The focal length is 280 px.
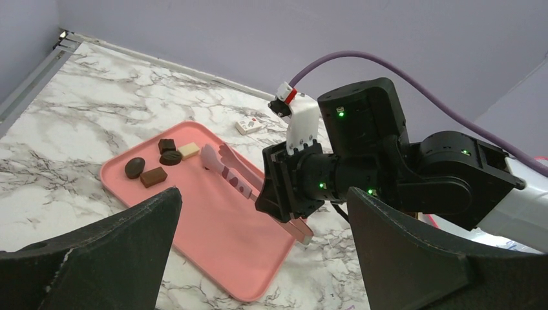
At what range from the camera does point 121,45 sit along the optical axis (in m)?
0.651

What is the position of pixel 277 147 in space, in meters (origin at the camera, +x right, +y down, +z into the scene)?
(0.001, -0.013, 0.344)

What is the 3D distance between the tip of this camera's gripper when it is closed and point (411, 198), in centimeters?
15.8

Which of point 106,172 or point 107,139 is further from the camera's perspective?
point 107,139

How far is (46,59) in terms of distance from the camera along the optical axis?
0.538 m

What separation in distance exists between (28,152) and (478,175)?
1.783ft

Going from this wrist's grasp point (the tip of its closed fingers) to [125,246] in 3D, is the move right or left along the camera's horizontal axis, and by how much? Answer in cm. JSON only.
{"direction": "left", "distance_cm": 4.4}

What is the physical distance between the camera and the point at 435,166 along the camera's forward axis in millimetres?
234

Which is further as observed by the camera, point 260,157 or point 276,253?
point 260,157

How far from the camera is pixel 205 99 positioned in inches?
25.41

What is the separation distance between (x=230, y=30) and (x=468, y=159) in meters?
0.582

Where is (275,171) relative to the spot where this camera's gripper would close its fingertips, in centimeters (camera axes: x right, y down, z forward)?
(0.6, -0.3, 19.2)

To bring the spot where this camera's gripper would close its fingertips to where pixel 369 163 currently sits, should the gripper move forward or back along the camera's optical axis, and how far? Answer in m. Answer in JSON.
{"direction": "forward", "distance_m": 0.126}

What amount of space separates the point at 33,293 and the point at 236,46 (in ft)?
2.274

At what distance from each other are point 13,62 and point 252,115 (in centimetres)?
44.7

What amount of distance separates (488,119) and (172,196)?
1080 mm

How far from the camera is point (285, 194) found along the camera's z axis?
1.157 ft

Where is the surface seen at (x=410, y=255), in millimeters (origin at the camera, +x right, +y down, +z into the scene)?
(39, 28, 81)

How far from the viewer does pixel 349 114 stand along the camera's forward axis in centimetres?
25.9

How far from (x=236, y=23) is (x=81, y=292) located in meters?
0.666

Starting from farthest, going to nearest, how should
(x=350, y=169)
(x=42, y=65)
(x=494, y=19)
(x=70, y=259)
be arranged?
(x=494, y=19) → (x=42, y=65) → (x=350, y=169) → (x=70, y=259)

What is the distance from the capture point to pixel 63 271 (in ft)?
0.217

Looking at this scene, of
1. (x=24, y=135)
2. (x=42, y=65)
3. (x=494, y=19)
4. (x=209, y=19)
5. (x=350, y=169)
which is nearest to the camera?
(x=350, y=169)

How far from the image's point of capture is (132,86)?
0.569 metres

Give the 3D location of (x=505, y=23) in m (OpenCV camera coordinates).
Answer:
(0.581, -0.342, 0.703)

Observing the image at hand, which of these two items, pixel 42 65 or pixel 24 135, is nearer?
pixel 24 135

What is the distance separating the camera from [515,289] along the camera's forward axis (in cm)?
5.0
